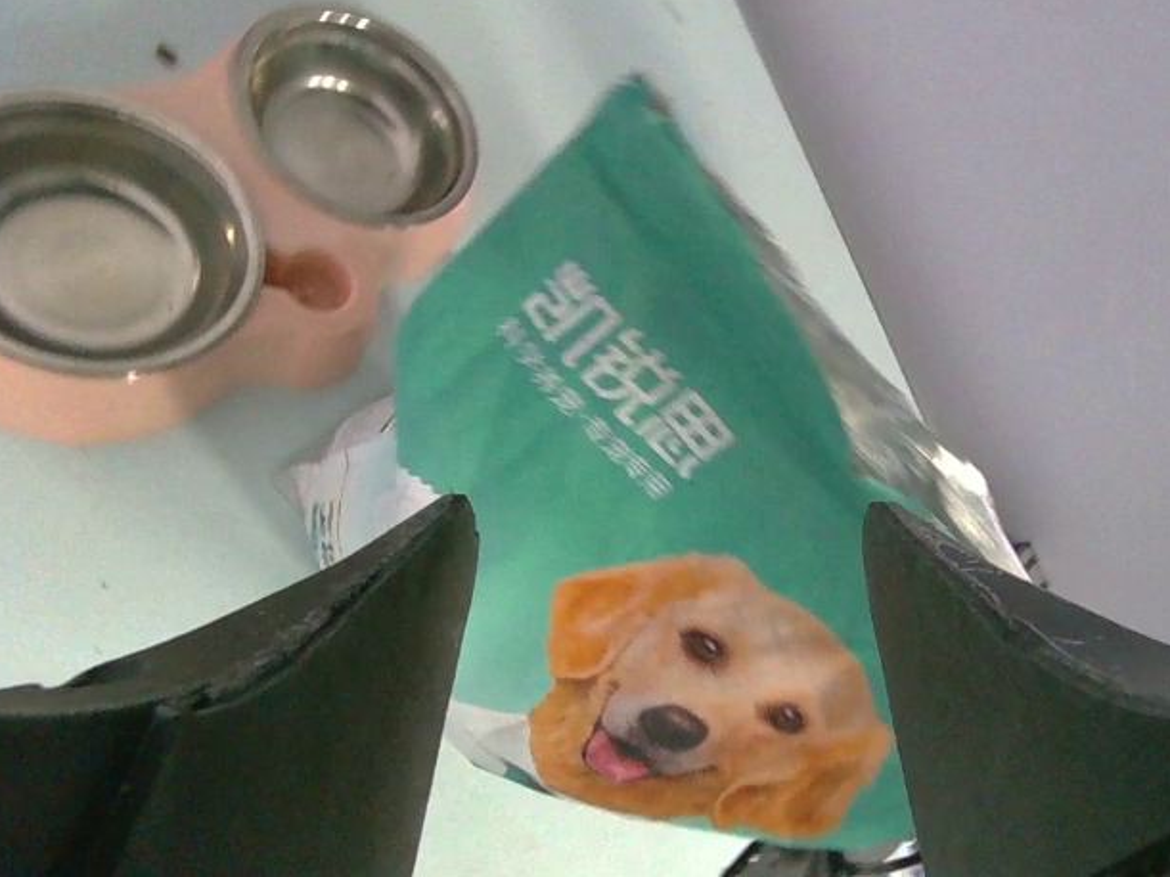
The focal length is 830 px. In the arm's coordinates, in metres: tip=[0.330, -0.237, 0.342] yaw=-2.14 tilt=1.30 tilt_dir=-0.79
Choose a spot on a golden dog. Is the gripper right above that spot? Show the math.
Golden dog: pixel (703, 719)
Where the gripper would land: (250, 640)
Error right in the image ≈ 0.083 m
Error up in the image ≈ -0.036 m
Image right, in the arm's axes = (cos(yaw), sin(yaw)) = (cos(-2.14), sin(-2.14)) = (-0.539, -0.842)
Image up, in the arm's axes = (-sin(yaw), cos(yaw)) = (0.842, -0.539)
Move = error right * image right + error up * image up = 0.083 * (-0.539, -0.842) + (-0.036) * (0.842, -0.539) = (-0.075, -0.050) m
Goal = tip + move = (0.330, -0.237) + (-0.075, -0.050) = (0.255, -0.287) m
Distance to move = sqrt((-0.075)^2 + (-0.050)^2) = 0.090 m
Lined up (within 0.02 m)? 0.090 >= 0.02, so no
